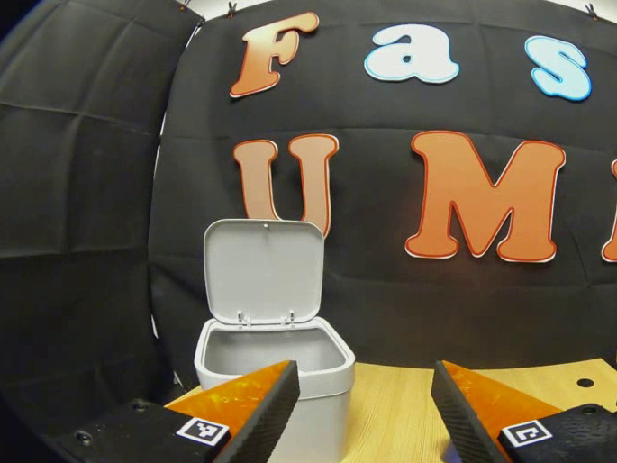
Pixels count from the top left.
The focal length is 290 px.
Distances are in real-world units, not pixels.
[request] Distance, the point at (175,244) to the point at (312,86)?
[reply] About 68.4 cm
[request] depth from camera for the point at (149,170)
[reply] About 85.8 cm
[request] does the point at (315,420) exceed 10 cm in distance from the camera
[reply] Yes
